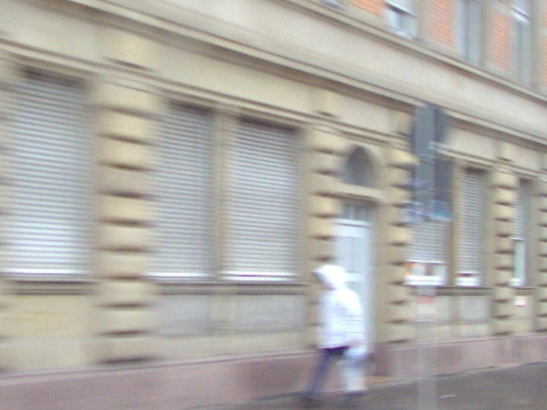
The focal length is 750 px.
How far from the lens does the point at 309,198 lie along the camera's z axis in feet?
33.4

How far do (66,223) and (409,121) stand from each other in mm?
4049

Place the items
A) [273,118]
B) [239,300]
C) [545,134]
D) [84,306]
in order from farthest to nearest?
1. [545,134]
2. [273,118]
3. [239,300]
4. [84,306]

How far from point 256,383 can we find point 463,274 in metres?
5.67

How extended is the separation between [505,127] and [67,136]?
8873 millimetres

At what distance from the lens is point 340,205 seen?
1209 centimetres

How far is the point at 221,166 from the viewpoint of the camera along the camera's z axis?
29.5 feet

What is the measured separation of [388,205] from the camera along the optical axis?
11.6 m

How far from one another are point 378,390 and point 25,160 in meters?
5.56

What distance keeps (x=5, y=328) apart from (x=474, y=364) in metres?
8.63

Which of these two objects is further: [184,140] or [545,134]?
[545,134]

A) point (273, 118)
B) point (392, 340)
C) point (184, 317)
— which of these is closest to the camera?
point (184, 317)

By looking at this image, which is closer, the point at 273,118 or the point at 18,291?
the point at 18,291

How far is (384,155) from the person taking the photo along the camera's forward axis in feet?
38.0

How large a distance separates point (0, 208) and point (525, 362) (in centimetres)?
1055

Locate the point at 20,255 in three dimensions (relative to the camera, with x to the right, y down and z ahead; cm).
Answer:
(-249, 46, 709)

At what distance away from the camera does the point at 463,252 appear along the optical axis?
13.4 meters

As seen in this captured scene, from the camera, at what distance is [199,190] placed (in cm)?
896

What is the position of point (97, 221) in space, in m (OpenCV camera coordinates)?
(-1.81, 0.15, 7.57)

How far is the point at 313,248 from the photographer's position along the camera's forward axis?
10.1 m

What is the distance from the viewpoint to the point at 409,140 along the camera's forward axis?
8.99 meters

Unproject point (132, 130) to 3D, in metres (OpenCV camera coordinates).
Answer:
(-1.48, -0.75, 7.81)
